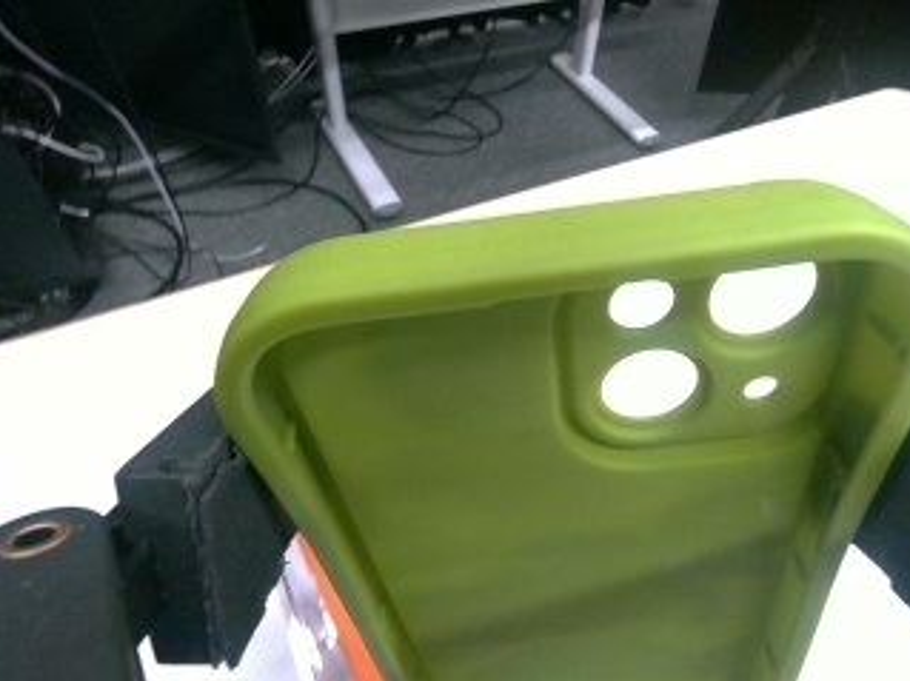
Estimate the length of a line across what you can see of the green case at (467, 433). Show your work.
Real span ≈ 7.6 cm
Edge pixels: (232, 433), (905, 433)
Apparent span = 905 - 232 = 673 px
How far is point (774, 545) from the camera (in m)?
0.093
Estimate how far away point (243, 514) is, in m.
0.073
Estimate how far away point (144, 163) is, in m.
1.425
